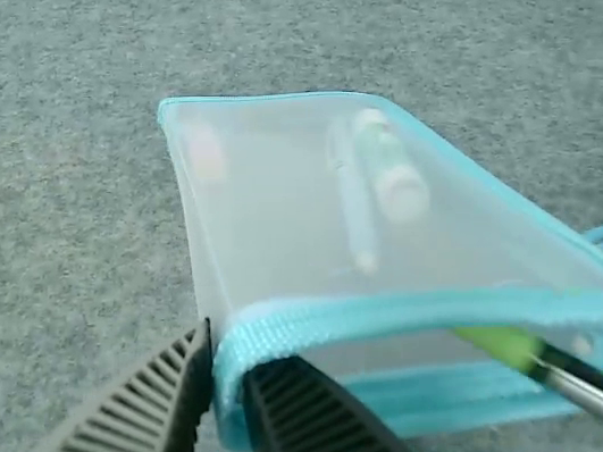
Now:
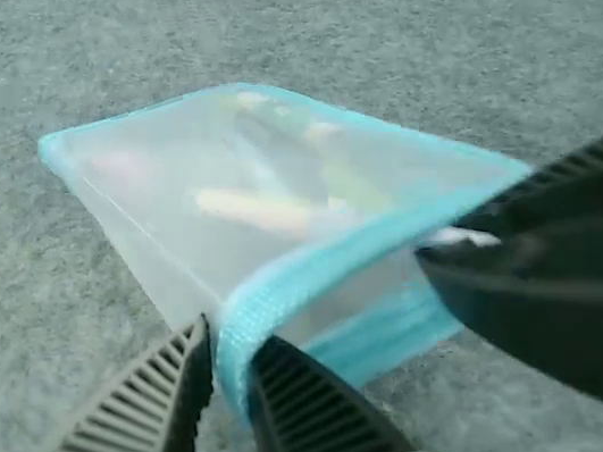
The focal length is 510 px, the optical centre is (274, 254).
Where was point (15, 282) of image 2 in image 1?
[129, 250]
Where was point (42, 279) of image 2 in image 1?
[155, 251]
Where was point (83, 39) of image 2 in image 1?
[207, 21]
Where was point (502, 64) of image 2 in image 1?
out of view
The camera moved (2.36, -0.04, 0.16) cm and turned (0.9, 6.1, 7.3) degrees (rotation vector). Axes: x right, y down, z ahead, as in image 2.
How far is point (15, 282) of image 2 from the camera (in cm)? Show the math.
Same point in image 1: (129, 250)
Lens distortion: small
Without the rotation = (129, 250) rotated by (-0.9, -6.1, -7.3) degrees = (70, 281)
Shift in x = 70 - 15 = 55 px
Pixels from centre = 70 - 274 = -204 px
Depth = (focal length * move right - pixels from centre * move ahead) / shift = (510 * 2.36 - (-204) * 0.16) / 55 = (1203.6 - (-32.64)) / 55 = 1236.24 / 55 = 22.5 cm
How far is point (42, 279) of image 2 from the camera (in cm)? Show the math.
Same point in image 1: (155, 251)
Lens distortion: small
Without the rotation = (155, 251) rotated by (-0.9, -6.1, -7.3) degrees = (97, 278)
Shift in x = 97 - 42 = 55 px
Pixels from centre = 97 - 274 = -177 px
Depth = (focal length * move right - pixels from centre * move ahead) / shift = (510 * 2.36 - (-177) * 0.16) / 55 = (1203.6 - (-28.32)) / 55 = 1231.92 / 55 = 22.4 cm
